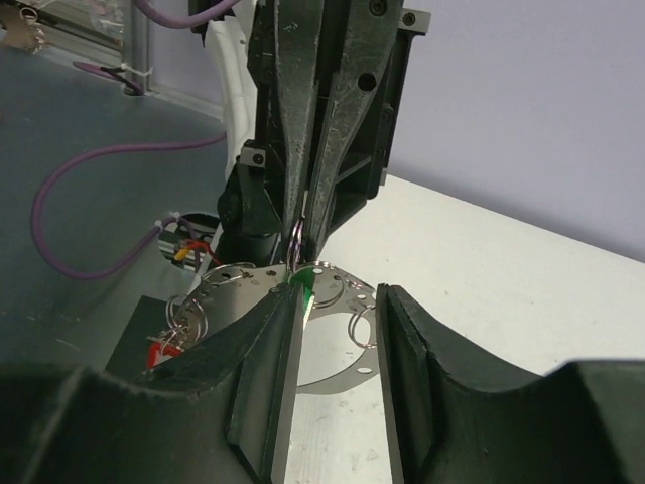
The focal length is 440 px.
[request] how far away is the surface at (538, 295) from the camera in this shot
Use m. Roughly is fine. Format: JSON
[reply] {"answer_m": 0.68}
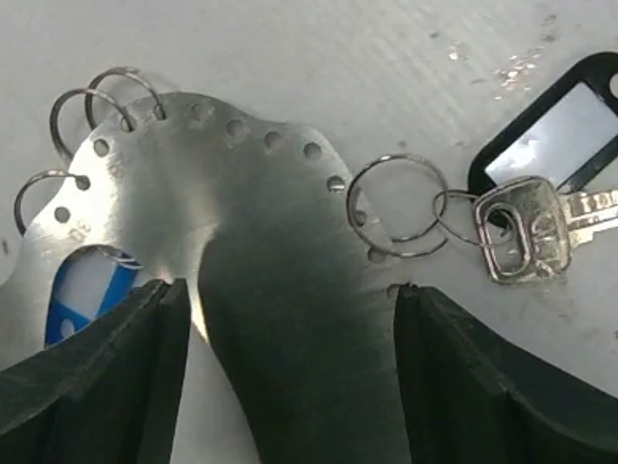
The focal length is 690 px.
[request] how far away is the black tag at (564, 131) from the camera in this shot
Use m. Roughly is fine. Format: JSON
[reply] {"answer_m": 0.16}
